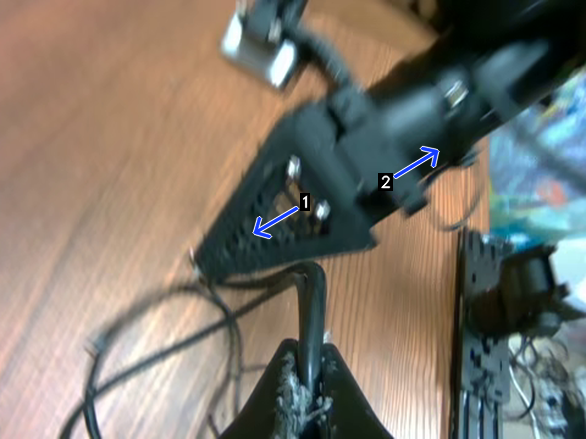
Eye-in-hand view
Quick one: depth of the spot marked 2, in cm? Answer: about 18.8 cm
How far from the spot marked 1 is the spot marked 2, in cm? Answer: about 9.5 cm
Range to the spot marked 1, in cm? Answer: about 18.1 cm
